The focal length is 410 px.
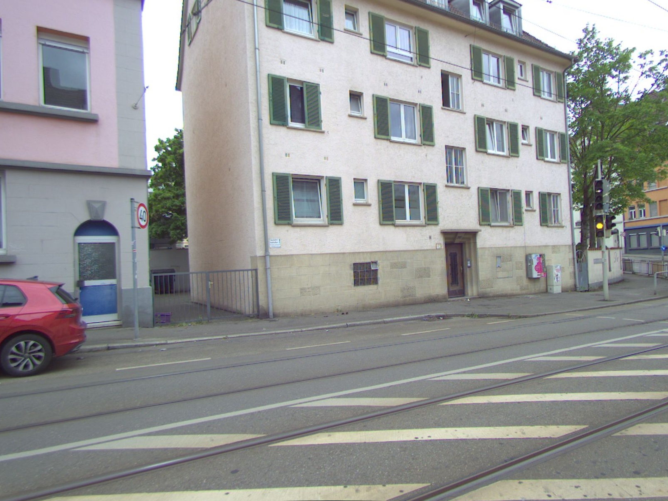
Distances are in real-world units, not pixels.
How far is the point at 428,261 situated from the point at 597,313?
19.0 feet

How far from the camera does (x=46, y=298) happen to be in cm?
645

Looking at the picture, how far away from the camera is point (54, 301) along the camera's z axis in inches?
257

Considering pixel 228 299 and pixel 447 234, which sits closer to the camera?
pixel 228 299

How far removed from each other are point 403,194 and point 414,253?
7.02ft

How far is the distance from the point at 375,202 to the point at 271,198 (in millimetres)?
3854

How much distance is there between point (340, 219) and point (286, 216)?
2.00 metres

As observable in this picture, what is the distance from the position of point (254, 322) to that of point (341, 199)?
17.0ft

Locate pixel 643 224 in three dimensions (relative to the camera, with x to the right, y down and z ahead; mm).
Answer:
(39216, -3171, 51964)

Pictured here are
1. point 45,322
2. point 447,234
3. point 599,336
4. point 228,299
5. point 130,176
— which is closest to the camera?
point 45,322

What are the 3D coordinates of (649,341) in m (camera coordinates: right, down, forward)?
(5.72, 1.58, 7.41)

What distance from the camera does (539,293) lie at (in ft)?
54.6

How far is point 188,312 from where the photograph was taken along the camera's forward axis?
13055 mm

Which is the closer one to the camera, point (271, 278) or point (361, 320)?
point (361, 320)

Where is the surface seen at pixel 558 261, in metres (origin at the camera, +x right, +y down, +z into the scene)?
(10.81, 0.50, 19.75)

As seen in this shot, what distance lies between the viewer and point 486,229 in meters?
17.2

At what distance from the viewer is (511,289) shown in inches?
703

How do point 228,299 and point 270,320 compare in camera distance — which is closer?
point 270,320

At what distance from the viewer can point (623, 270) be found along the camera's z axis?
28182mm

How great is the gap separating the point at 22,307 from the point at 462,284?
1464cm

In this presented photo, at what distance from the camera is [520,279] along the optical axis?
18268 mm

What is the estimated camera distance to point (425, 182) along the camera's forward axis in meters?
15.5

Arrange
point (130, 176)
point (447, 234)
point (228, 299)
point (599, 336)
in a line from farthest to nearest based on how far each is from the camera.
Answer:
point (447, 234) → point (228, 299) → point (130, 176) → point (599, 336)
